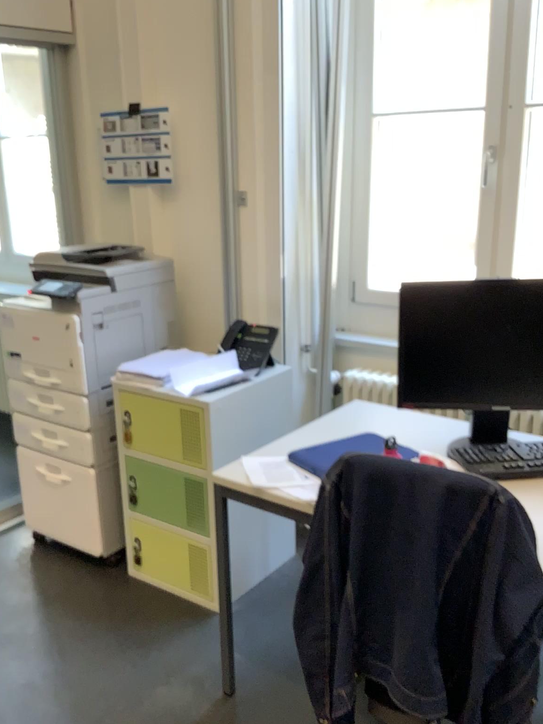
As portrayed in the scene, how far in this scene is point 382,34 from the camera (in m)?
3.21

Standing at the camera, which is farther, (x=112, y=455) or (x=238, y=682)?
(x=112, y=455)

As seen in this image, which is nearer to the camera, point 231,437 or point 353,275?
point 231,437

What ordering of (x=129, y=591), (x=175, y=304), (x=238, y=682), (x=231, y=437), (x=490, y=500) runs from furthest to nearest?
1. (x=175, y=304)
2. (x=129, y=591)
3. (x=231, y=437)
4. (x=238, y=682)
5. (x=490, y=500)

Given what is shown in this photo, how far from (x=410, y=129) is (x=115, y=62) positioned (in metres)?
1.27

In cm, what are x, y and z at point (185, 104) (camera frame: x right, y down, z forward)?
(-34, -102, 301)

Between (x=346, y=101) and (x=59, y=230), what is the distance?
171 centimetres

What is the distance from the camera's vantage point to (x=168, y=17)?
298cm

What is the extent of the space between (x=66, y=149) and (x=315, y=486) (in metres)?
2.31

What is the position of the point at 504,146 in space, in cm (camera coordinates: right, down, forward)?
(85, -78, 279)

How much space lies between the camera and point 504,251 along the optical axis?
2.86m

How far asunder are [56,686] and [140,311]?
1389 mm

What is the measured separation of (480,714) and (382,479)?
0.53m

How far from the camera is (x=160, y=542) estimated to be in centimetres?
281

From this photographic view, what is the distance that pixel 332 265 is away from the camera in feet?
10.6

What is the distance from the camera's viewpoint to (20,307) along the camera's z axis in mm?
2829

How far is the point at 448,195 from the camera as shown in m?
3.01

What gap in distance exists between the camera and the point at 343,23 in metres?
3.04

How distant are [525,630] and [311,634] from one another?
1.55ft

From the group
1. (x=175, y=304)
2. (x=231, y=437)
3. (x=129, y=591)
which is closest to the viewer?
(x=231, y=437)

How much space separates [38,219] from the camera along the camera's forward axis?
4.59 metres

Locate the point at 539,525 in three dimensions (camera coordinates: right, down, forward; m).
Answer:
(0.65, 0.40, 1.84)

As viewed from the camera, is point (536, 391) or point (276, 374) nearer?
point (536, 391)
